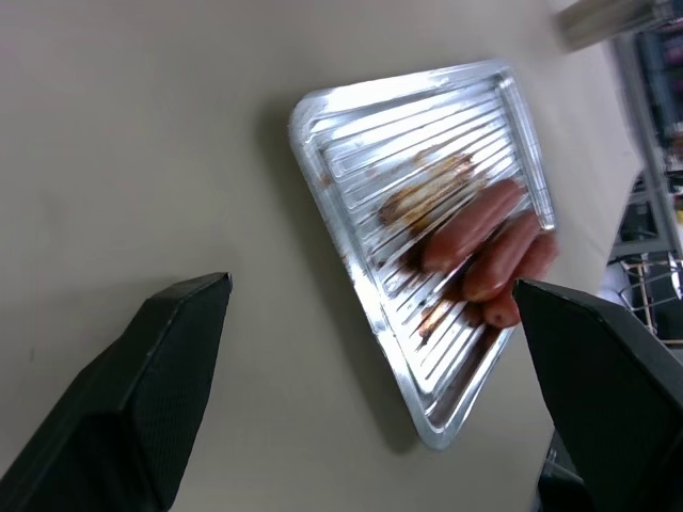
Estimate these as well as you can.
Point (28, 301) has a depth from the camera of 8.2 cm.
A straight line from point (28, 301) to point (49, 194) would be 2.2 cm long.
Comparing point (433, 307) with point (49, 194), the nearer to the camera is point (49, 194).
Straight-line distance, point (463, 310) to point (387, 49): 12.3 cm.
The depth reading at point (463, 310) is 20.0 cm.
